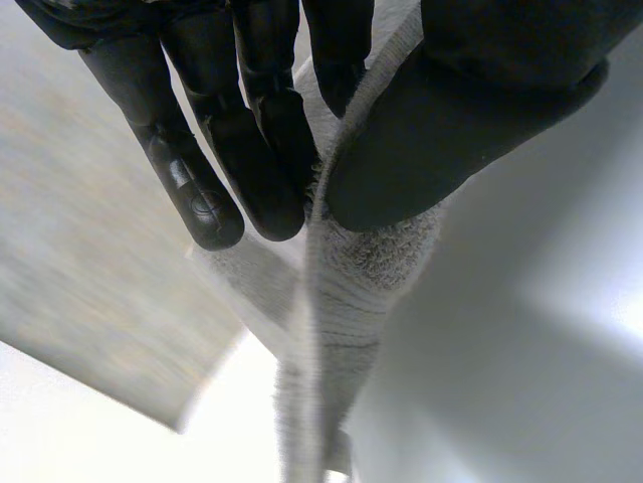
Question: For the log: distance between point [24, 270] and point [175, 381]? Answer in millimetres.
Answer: Around 275 mm

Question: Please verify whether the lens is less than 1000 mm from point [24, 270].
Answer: Yes

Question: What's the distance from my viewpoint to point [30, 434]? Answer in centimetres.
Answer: Around 46.2 cm

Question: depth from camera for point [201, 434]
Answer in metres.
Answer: Around 0.544 m

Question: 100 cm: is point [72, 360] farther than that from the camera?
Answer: No

